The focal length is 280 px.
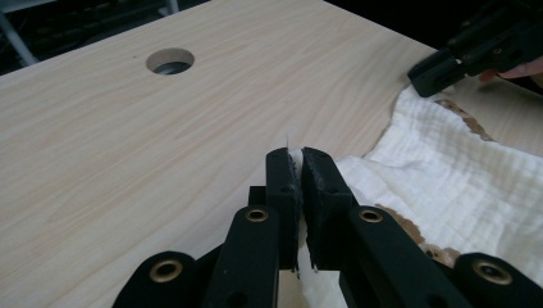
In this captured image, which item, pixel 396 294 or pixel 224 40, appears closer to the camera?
pixel 396 294

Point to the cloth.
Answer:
(447, 179)

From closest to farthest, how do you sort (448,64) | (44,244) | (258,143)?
(44,244), (258,143), (448,64)

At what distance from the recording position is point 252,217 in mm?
73

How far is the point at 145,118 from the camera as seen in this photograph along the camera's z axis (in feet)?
0.786

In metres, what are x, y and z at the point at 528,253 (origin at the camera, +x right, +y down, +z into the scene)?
(0.169, 0.065, 0.182)

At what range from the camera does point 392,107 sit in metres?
0.270

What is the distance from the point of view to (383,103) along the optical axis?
0.893ft

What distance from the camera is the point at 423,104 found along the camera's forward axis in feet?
0.866

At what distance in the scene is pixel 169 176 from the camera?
206 millimetres

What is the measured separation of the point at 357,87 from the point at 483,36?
111mm

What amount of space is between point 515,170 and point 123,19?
1.921 meters

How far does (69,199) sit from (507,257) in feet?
0.973

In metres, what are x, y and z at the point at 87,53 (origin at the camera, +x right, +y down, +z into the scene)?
(-0.195, -0.107, 0.292)

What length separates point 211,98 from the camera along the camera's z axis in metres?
0.261

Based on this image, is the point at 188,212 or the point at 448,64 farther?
the point at 448,64

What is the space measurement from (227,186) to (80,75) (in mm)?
197

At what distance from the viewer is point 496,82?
30.7cm
